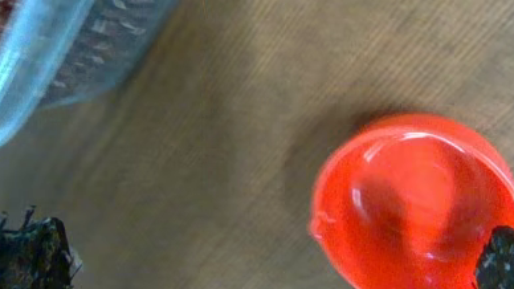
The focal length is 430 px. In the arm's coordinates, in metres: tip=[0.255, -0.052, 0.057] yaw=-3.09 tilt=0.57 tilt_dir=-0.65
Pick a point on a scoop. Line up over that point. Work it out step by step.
Scoop: at (415, 187)
Going straight down, the gripper lands at: (355, 179)
Gap right in the picture ≈ 0.018 m
Gap up in the picture ≈ -0.002 m
Picture right, in the arm's axes = (cos(yaw), sin(yaw)) = (cos(-3.09), sin(-3.09)) = (-0.999, -0.052)
Picture up, in the arm's axes = (-sin(yaw), cos(yaw)) = (0.052, -0.999)
Move = gap right * picture right + gap up * picture up = 0.018 * (-0.999, -0.052) + (-0.002) * (0.052, -0.999) = (-0.018, 0.001) m
Goal = tip + move = (0.255, -0.052) + (-0.018, 0.001) = (0.237, -0.051) m
Distance to move = sqrt((-0.018)^2 + 0.001^2) = 0.018 m
Already lined up (within 0.02 m)? 0.018 < 0.02, so yes
